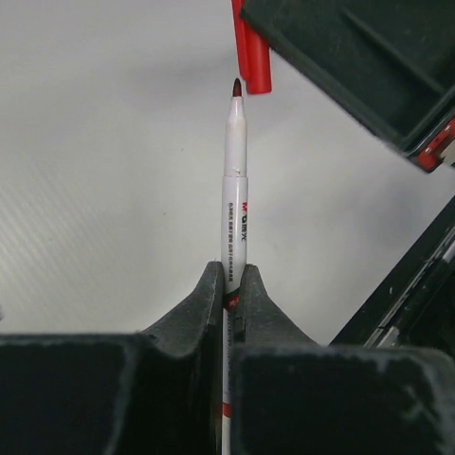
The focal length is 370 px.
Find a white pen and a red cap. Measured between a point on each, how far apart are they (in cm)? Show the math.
White pen: pixel (235, 191), depth ~ 13.8 cm
Red cap: pixel (251, 47), depth ~ 14.2 cm
Gap across the image ~ 5.6 cm
Depth gap = 14.2 - 13.8 = 0.4 cm
Total distance = sqrt(gap across the image**2 + depth gap**2) = sqrt(5.6**2 + 0.4**2) = 5.6 cm
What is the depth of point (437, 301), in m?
0.37
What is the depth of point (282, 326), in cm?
8.6
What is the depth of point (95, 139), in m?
0.27
